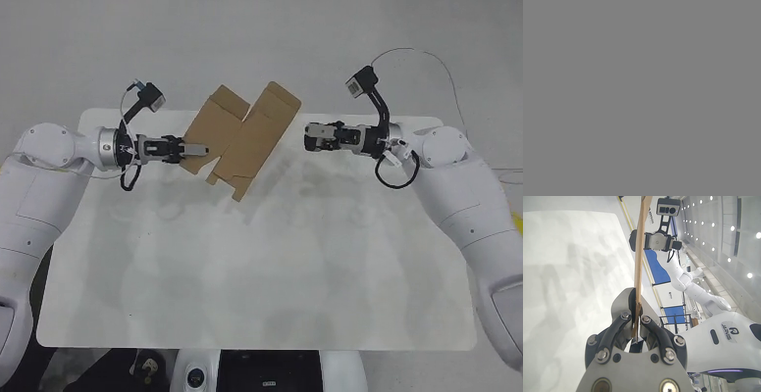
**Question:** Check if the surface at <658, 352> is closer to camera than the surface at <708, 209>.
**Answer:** Yep.

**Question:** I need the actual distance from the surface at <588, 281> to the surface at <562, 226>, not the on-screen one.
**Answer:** 17cm.

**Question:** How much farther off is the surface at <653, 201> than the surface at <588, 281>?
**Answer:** 174cm.

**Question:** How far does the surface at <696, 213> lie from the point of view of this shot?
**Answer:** 453cm.

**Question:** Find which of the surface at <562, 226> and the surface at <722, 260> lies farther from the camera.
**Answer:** The surface at <722, 260>.

